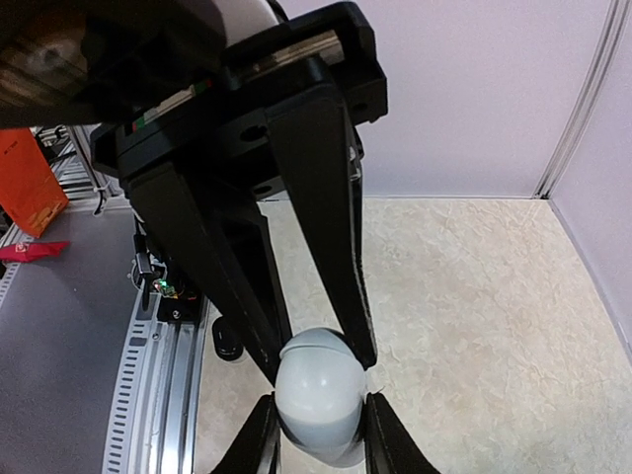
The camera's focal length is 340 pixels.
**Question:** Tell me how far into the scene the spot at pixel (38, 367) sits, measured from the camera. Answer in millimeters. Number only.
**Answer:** 385

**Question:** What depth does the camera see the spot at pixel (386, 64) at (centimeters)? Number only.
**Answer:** 49.2

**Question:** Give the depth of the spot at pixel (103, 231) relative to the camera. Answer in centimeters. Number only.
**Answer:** 58.1

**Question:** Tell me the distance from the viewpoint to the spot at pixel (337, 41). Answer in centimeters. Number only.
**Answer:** 8.4

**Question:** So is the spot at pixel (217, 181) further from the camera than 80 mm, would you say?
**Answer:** Yes.

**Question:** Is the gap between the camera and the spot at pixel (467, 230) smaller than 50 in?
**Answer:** Yes.

